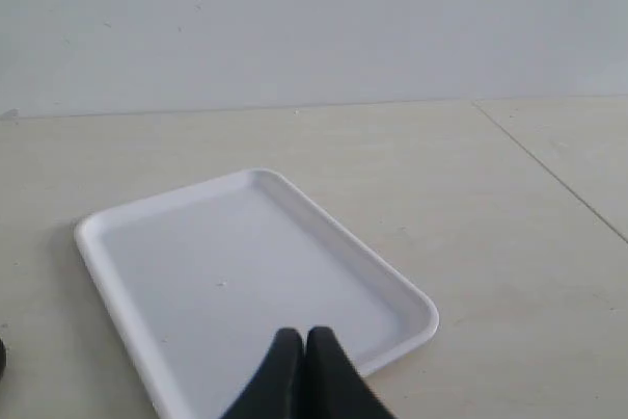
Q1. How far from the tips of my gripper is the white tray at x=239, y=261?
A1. about 29.5 centimetres

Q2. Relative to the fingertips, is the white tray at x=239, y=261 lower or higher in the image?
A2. higher

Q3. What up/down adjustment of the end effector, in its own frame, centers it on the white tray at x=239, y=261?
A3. 9.7 centimetres down

